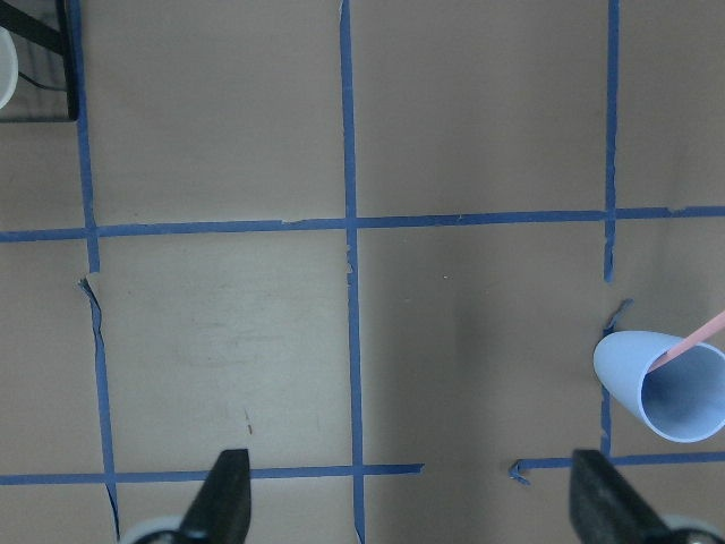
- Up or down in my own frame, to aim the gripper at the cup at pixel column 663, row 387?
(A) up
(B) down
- (B)
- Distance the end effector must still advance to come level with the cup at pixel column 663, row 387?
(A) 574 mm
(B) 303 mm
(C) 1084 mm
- (B)
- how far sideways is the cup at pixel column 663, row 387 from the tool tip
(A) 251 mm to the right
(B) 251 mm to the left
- (A)
